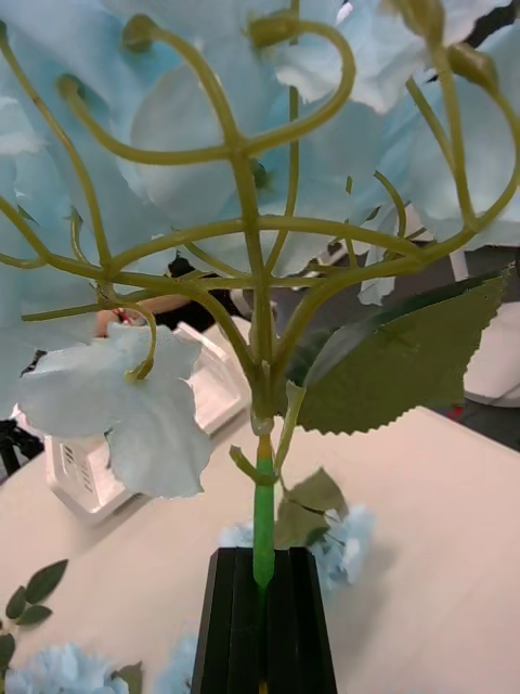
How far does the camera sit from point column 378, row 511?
roughly 52.3 cm
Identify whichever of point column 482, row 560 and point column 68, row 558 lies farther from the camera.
point column 68, row 558
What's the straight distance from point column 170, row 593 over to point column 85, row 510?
roughly 23.0 cm
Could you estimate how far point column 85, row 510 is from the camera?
roughly 70.9 cm
